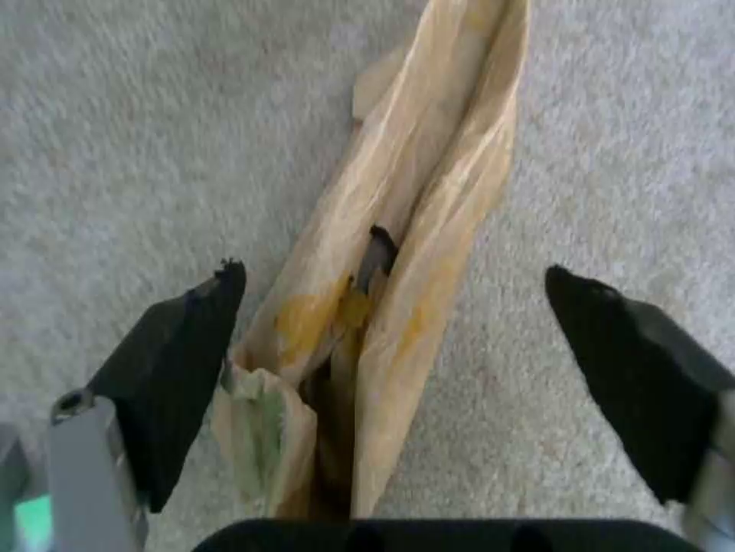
Between point (72, 317) and point (427, 442), the more distant from the lens is point (427, 442).
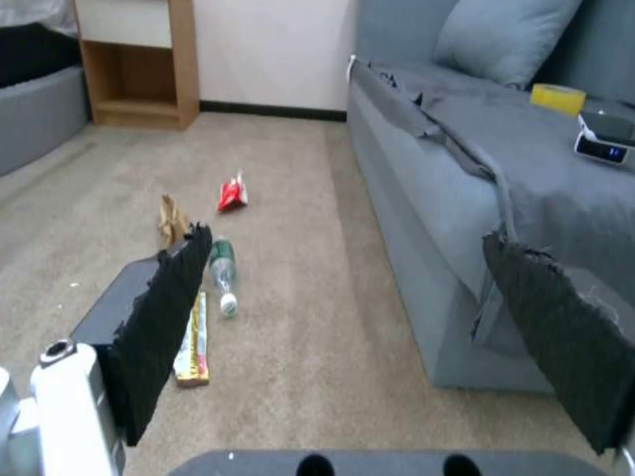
Between point (520, 300) and point (514, 136), the more distant from the lens is point (514, 136).
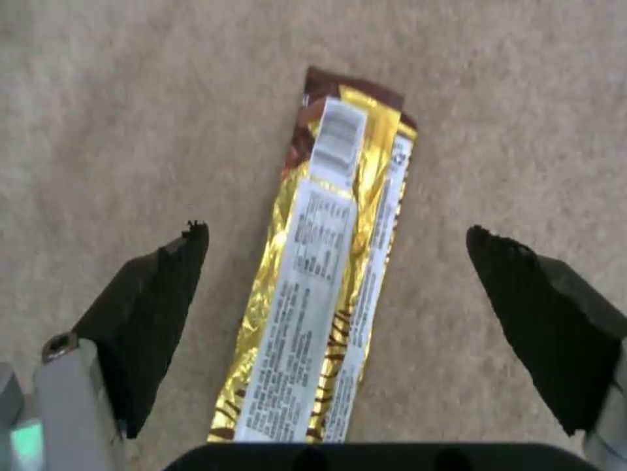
Between point (194, 99) and point (542, 38), the more distant from the lens is point (542, 38).
